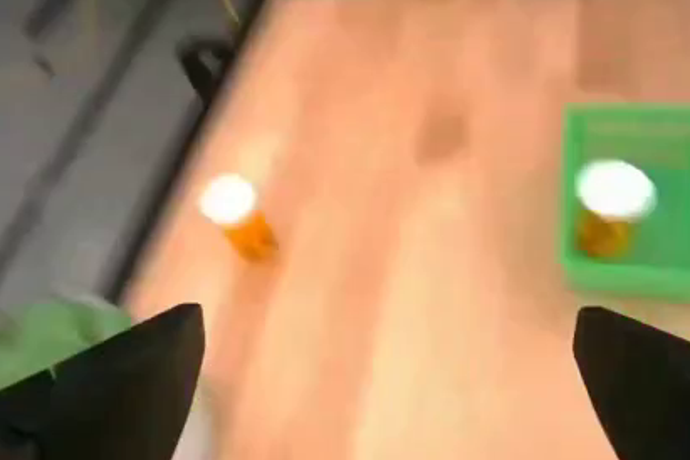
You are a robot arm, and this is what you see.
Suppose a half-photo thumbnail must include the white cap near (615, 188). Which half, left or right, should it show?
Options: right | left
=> right
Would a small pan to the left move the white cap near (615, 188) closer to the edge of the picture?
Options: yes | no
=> yes
